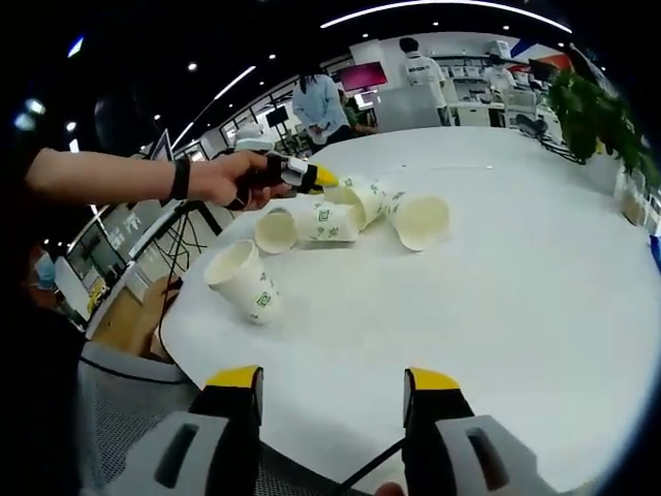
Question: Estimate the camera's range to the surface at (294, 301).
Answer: Close to 0.279 m.

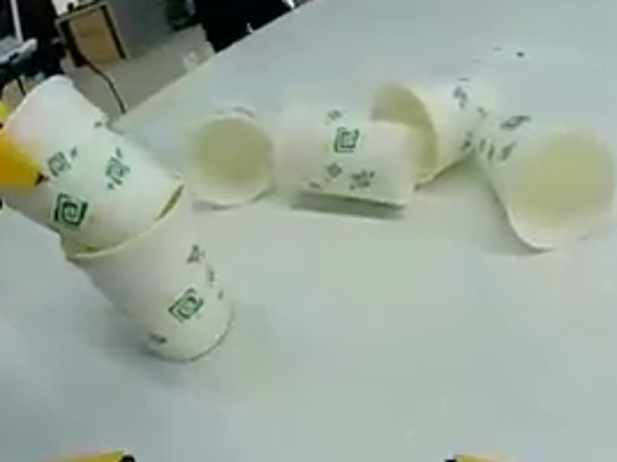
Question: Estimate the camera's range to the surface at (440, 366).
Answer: Close to 0.225 m.

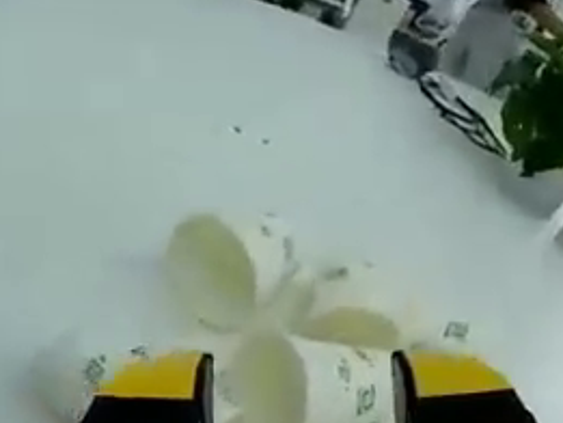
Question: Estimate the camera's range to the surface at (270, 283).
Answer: Close to 0.278 m.

